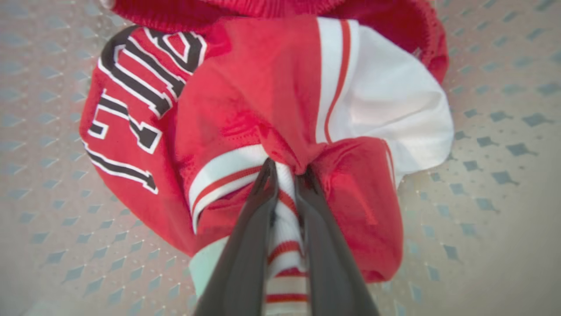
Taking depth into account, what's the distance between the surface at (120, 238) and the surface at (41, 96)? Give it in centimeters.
roughly 9.3 centimeters
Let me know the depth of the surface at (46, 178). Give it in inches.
Roughly 4.4 inches from the viewpoint.
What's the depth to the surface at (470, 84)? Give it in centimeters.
I'd estimate 13.0 centimeters.
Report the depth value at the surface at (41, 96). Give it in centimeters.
10.0 centimeters from the camera.
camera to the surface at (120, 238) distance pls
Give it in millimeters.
Roughly 137 millimeters.
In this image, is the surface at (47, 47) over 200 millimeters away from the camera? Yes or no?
no
